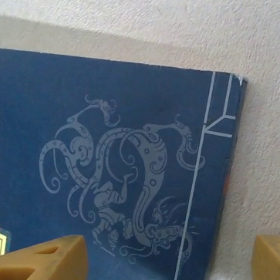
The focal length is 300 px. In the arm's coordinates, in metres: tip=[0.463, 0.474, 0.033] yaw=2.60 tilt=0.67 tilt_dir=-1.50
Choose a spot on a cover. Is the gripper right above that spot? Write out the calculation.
Cover: at (77, 173)
Spot straight below the gripper: (175, 246)
Gap right in the image ≈ -0.039 m
Gap up in the image ≈ 0.023 m
Image right, in the arm's axes = (cos(yaw), sin(yaw)) = (cos(2.60), sin(2.60)) = (-0.857, 0.516)
Image up, in the arm's axes = (-sin(yaw), cos(yaw)) = (-0.516, -0.857)
Move = gap right × image right + gap up × image up = -0.039 × (-0.857, 0.516) + 0.023 × (-0.516, -0.857) = (0.022, -0.040) m
New position = tip + move = (0.463, 0.474) + (0.022, -0.040) = (0.485, 0.434) m
Distance to move = √(0.022² + (-0.040)²) = 0.046 m
Lined up (within 0.02 m)? 0.046 ≥ 0.02, so no
